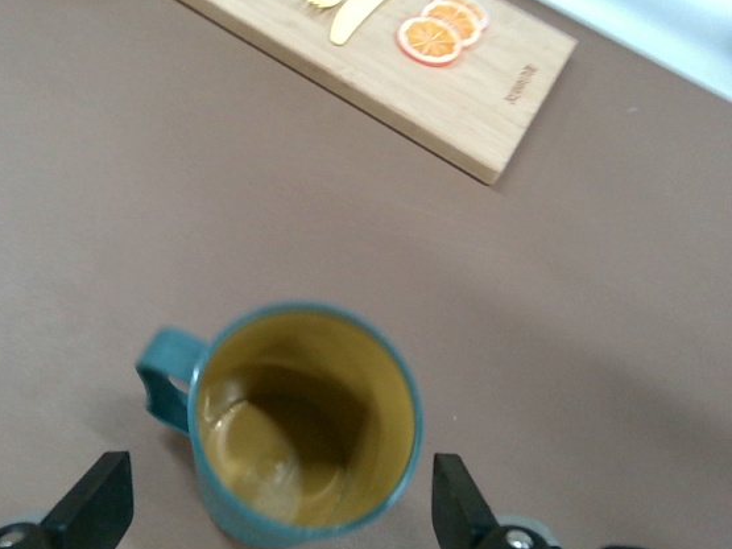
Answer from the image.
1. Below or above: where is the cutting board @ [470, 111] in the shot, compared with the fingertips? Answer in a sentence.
In the shot, the cutting board @ [470, 111] is above the fingertips.
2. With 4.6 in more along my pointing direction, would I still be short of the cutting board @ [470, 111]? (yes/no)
Yes
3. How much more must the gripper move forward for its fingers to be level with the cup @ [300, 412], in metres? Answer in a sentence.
The fingertips would draw level with the cup @ [300, 412] after a forward move of 0.101 m.
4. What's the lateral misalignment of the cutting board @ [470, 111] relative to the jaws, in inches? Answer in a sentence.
In the left-right direction, the cutting board @ [470, 111] is displaced from the claw by 5.4 in right.
